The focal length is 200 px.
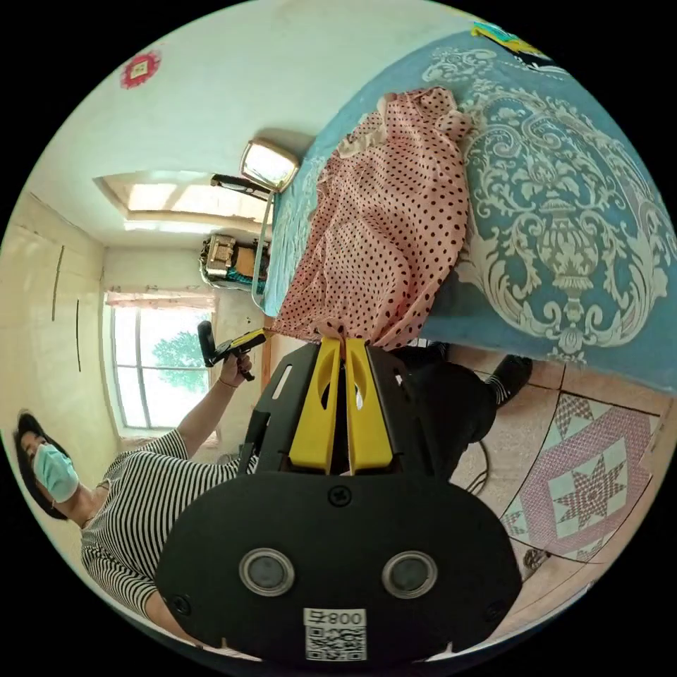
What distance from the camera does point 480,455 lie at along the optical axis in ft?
2.074

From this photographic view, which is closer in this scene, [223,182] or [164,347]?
[223,182]

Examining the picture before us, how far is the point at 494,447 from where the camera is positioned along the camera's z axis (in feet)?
1.932

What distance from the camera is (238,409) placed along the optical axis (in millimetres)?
3602

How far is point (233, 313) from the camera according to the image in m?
3.313

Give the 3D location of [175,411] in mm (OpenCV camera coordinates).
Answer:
(-3489, 1405, 3144)

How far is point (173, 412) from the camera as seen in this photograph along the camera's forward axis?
3126 mm

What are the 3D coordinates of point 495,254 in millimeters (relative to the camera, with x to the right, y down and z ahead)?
(189, -109, 183)

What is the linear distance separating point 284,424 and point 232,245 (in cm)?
306.1

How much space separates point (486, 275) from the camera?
7.70 inches

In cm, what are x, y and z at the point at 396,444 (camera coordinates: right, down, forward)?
(2.0, 3.5, 6.3)

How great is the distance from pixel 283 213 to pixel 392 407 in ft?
4.751

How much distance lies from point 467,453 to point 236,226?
10.104 feet

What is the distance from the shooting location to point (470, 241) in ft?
0.689

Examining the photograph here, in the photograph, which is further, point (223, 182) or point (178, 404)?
point (178, 404)

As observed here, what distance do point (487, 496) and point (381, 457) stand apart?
101.5 cm

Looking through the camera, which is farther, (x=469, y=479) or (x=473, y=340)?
(x=469, y=479)

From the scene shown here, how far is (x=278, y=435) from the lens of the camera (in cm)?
6.5

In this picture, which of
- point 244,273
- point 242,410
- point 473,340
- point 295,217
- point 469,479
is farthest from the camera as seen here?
point 242,410

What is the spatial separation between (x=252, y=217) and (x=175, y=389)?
11.565ft

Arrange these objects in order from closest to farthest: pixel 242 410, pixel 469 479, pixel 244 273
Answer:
pixel 469 479 → pixel 244 273 → pixel 242 410

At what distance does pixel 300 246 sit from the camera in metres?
0.799

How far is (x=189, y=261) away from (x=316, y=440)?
4017mm
